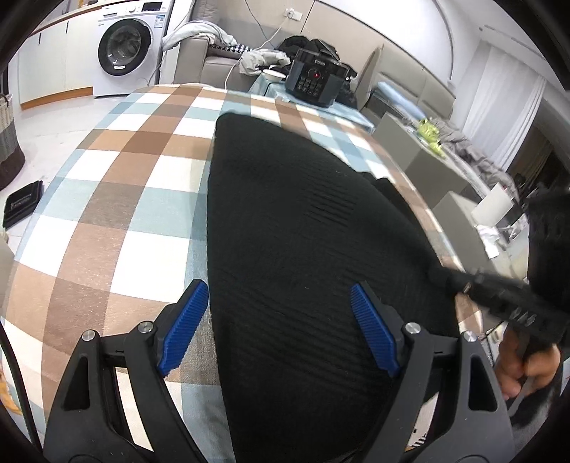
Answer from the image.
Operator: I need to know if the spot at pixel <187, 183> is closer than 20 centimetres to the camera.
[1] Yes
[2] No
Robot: 2
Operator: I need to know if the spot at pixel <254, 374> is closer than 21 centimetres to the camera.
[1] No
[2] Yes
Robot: 2
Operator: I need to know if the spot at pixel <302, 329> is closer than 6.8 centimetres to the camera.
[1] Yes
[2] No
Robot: 2
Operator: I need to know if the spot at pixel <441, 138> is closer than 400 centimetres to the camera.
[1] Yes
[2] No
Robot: 1
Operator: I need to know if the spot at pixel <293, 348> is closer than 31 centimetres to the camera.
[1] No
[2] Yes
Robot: 2
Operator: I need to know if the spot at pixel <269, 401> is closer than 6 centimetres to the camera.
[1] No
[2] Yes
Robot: 1
